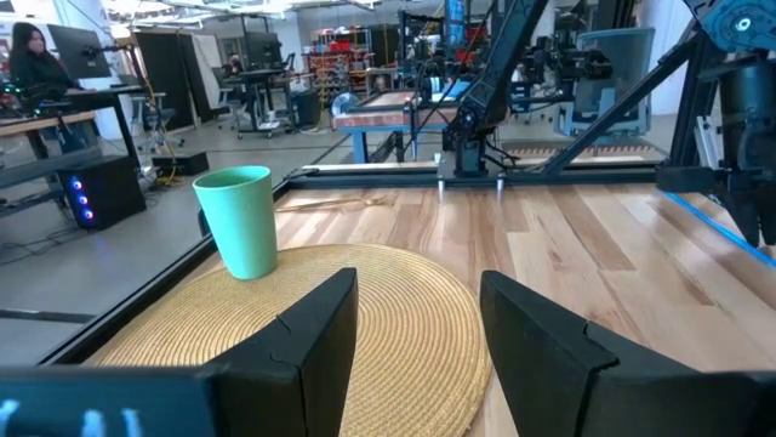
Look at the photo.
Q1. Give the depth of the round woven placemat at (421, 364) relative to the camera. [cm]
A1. 32.4 cm

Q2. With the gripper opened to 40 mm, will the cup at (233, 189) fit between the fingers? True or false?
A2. false

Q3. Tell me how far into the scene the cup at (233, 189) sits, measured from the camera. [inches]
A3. 16.4 in

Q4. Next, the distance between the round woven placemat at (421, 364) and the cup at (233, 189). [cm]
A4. 26.2 cm

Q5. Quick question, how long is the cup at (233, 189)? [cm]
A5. 13.7 cm

